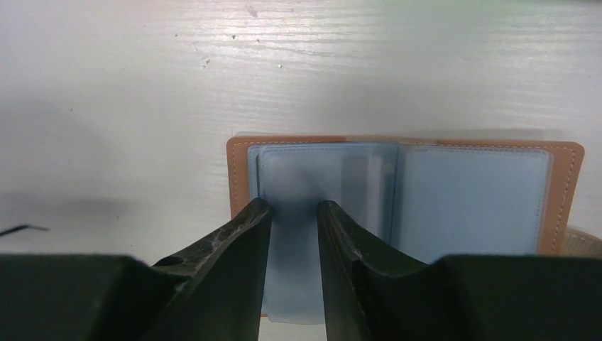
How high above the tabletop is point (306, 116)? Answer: It's 0.00 metres up.
